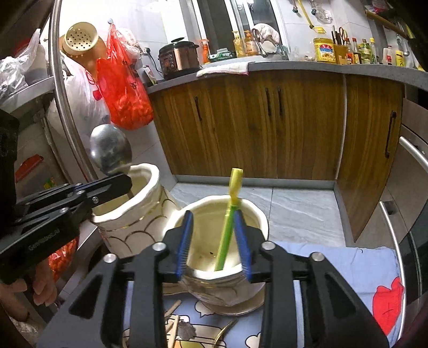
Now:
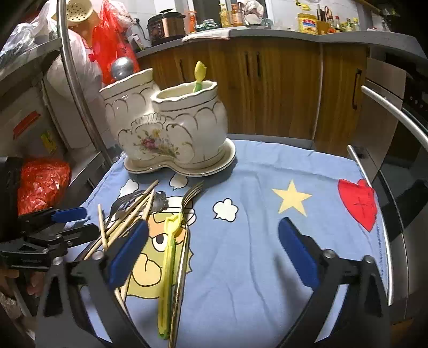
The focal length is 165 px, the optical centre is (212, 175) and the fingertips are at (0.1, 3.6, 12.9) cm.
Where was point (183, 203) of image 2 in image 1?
[214, 339]
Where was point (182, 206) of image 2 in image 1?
[214, 341]
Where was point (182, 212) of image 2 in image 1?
[213, 344]
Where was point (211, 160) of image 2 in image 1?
[244, 301]
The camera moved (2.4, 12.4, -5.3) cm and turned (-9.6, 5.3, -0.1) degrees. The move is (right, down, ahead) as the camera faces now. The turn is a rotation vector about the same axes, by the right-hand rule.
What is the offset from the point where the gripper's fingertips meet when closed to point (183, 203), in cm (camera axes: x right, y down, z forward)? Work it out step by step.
Same point in image 1: (214, 339)
Lens distortion: too large to triangulate
Depth by eye ~ 19.3 cm
Right of the camera = (x - centre x) * depth / focal length = (183 - 212) * 19.3 / 165 = -3.4 cm
Down from the camera = (y - centre y) * depth / focal length = (203 - 175) * 19.3 / 165 = 3.3 cm
From the fingertips = (right, down, depth) - fingertips = (-3.4, 3.3, 19.3) - (0.1, 3.6, 12.9) = (-3.5, -0.3, 6.4) cm
Would the fingertips close on that exact spot? no
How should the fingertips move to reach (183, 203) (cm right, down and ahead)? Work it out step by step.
Same point in image 1: (214, 339)
Lens distortion: too large to triangulate
Depth by eye ~ 19.1 cm
Right of the camera = (x - centre x) * depth / focal length = (183 - 212) * 19.1 / 165 = -3.4 cm
Down from the camera = (y - centre y) * depth / focal length = (203 - 175) * 19.1 / 165 = 3.2 cm
From the fingertips = (right, down, depth) - fingertips = (-3.4, 3.2, 19.1) - (0.1, 3.6, 12.9) = (-3.5, -0.4, 6.2) cm
Would the fingertips close on that exact spot? no
